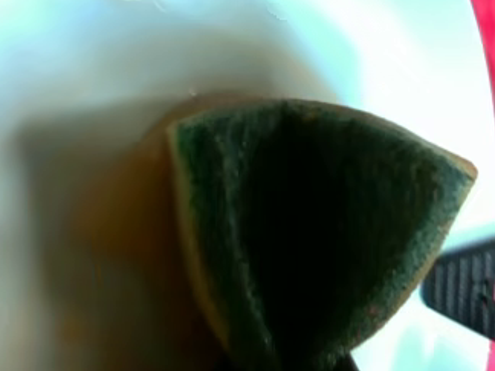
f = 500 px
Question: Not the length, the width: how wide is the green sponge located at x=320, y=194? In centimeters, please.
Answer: 4 centimeters

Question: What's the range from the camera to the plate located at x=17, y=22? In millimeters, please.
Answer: 66 millimeters

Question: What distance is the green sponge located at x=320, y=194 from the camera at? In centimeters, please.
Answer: 8 centimeters

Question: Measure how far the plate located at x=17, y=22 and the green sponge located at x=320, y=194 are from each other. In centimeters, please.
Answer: 5 centimeters

